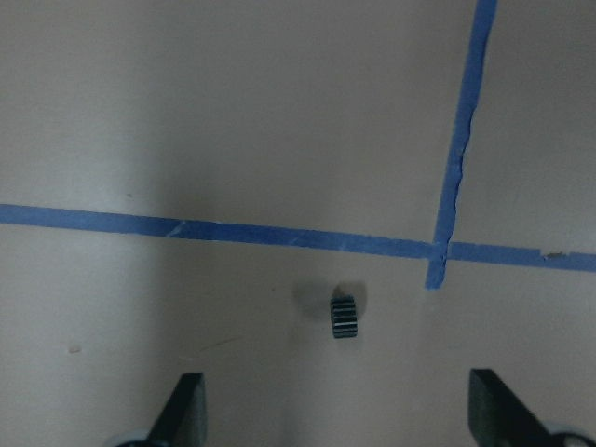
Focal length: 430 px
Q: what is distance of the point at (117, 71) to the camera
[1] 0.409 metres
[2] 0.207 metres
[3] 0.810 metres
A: 2
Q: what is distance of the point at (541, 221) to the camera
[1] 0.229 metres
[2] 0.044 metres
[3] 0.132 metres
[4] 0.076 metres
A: 1
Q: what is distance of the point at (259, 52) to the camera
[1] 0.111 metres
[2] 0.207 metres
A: 2
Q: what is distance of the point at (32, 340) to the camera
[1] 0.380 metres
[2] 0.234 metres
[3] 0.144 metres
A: 2
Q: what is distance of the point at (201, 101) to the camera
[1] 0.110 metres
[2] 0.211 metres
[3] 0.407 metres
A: 2
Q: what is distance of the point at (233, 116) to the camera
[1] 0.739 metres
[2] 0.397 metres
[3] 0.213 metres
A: 3
